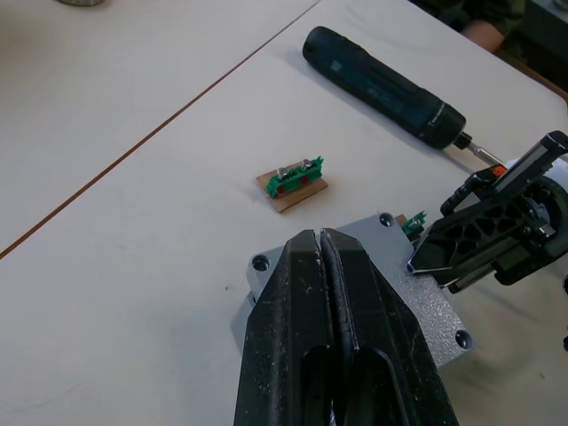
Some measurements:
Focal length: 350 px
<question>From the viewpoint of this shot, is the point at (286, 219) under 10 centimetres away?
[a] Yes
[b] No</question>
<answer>b</answer>
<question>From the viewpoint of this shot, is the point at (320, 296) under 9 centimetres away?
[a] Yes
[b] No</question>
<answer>a</answer>
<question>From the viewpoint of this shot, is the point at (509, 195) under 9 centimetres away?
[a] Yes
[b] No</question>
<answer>b</answer>
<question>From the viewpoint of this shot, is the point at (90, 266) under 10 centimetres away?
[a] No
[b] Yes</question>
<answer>a</answer>
